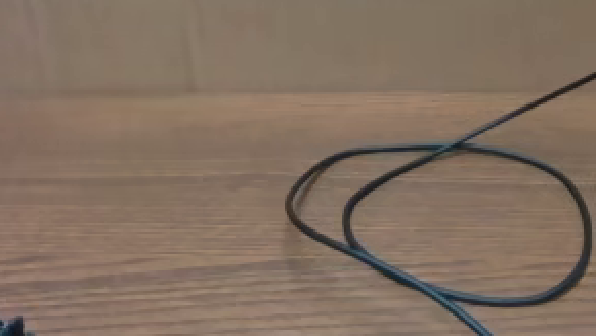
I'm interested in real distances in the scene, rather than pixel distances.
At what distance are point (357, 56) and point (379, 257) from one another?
0.262 meters

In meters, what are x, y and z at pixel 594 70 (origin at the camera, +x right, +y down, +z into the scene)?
(0.282, -0.092, 0.600)

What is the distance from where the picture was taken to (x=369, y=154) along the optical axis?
0.526 m

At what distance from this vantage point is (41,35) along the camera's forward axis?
650 millimetres

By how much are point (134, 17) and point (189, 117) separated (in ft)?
0.374

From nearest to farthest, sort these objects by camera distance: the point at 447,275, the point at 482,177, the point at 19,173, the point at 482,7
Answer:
the point at 447,275 → the point at 482,177 → the point at 19,173 → the point at 482,7

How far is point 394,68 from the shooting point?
0.624 m

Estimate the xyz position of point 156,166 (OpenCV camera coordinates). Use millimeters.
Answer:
(-108, -2, 530)

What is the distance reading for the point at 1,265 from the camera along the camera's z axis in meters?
0.434

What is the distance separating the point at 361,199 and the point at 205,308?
0.456 feet

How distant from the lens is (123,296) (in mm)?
402

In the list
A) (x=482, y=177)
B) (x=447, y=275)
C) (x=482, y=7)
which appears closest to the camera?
(x=447, y=275)

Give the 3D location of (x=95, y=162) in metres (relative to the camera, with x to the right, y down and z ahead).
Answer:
(-0.158, -0.005, 0.543)

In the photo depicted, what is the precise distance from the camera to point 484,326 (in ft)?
1.172

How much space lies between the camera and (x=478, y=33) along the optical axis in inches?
23.52

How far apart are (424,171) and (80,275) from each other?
9.73 inches

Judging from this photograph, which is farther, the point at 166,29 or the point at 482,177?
the point at 166,29

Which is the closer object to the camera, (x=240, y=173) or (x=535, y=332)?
(x=535, y=332)

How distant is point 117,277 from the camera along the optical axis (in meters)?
0.416

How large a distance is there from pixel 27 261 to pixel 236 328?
152 mm

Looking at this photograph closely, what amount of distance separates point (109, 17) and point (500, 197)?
0.397 meters

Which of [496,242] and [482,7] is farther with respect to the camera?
[482,7]

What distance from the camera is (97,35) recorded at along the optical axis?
0.643m
